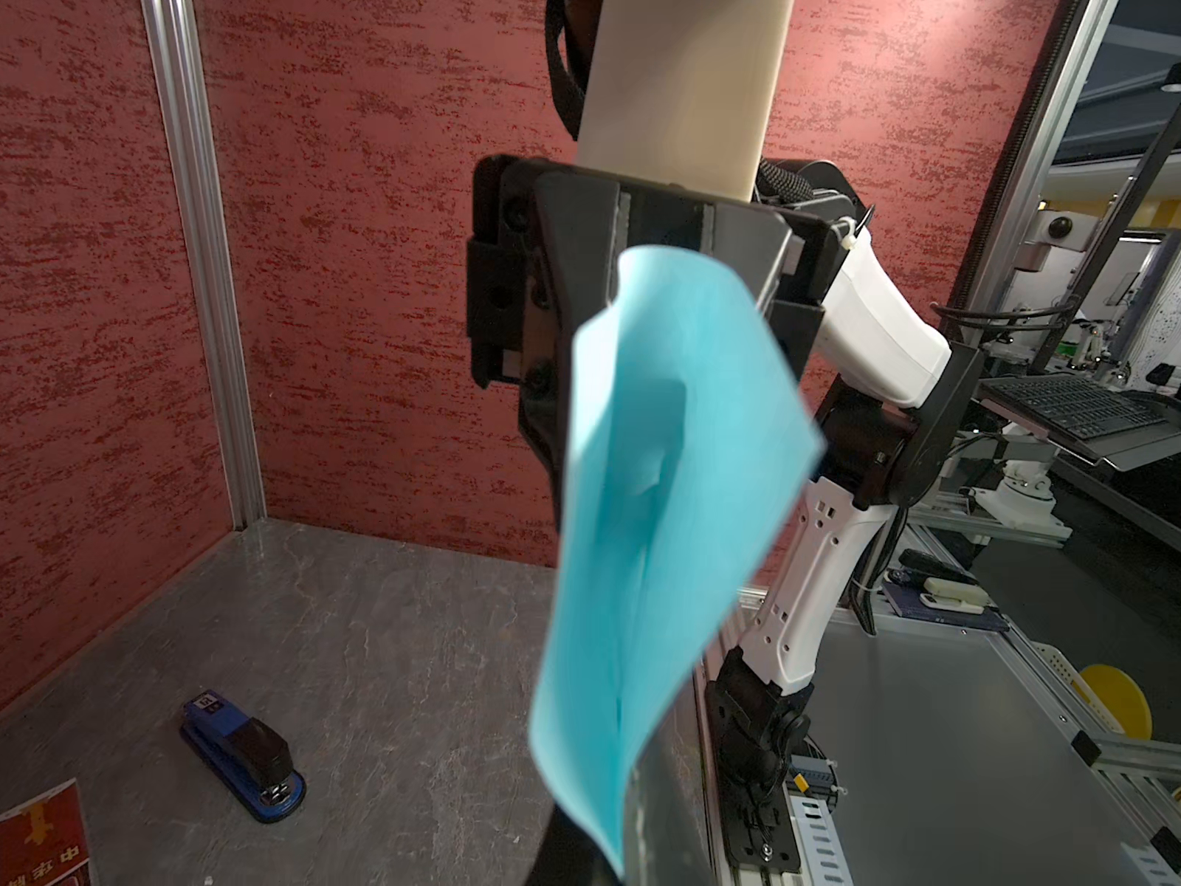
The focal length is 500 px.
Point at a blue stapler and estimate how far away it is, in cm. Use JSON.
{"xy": [238, 746], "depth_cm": 45.5}
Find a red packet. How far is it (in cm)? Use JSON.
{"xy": [36, 835], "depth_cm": 40.4}
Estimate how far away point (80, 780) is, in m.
0.456
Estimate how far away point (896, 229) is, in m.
0.651
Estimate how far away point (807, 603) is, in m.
0.454
